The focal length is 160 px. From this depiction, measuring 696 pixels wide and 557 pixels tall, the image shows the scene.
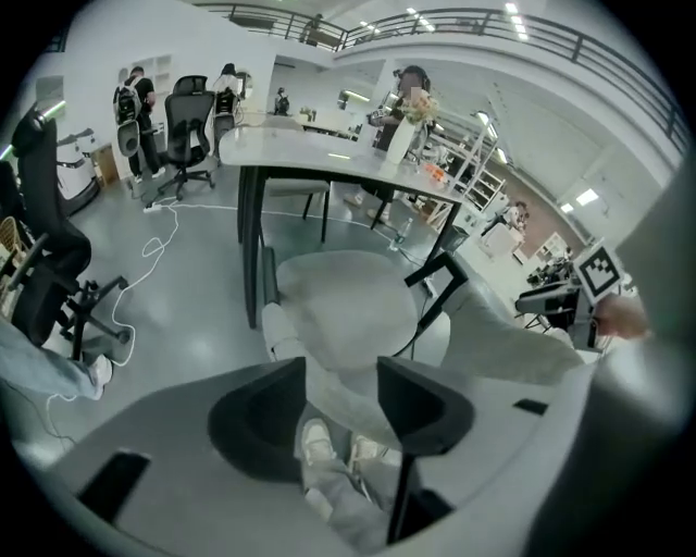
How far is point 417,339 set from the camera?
0.936 metres

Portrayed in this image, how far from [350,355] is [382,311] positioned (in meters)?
0.160

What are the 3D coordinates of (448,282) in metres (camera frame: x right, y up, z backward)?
(0.979, -0.040, -1.403)

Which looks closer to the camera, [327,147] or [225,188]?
[327,147]

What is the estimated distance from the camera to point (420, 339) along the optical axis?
3.084 ft

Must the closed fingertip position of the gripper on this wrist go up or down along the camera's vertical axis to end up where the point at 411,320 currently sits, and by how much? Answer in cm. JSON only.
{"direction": "down", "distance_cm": 7.9}

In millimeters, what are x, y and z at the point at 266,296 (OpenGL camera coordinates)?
(-101, -24, -200)

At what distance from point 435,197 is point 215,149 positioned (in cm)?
360.1

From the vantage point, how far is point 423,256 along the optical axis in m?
1.576

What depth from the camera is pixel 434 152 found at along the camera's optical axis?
6.767 ft

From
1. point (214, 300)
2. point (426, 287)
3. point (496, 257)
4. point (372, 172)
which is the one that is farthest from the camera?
point (496, 257)

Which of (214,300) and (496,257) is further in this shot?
(496,257)

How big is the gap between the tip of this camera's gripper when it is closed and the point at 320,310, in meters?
0.307

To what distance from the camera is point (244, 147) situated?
27.1 cm

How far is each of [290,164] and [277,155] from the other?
5.2cm

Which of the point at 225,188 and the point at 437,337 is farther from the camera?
the point at 225,188

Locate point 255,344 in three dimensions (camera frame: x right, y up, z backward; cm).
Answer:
(-42.1, -31.0, -67.9)

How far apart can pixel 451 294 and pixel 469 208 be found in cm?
282.1

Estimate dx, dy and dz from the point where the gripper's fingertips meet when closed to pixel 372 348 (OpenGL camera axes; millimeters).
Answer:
(61, -126, -284)

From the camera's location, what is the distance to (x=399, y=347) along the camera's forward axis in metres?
0.420

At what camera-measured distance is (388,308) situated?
0.481m

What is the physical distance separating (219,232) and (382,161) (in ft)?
3.881

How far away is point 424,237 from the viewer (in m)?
1.876

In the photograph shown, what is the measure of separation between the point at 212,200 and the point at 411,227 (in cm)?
221.4

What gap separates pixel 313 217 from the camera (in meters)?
1.440

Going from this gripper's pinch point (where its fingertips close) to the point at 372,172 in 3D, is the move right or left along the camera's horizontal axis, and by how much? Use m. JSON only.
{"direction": "right", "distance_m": 0.058}

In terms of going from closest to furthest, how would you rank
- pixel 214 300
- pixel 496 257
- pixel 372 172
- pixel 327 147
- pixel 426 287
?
pixel 372 172 → pixel 327 147 → pixel 214 300 → pixel 426 287 → pixel 496 257
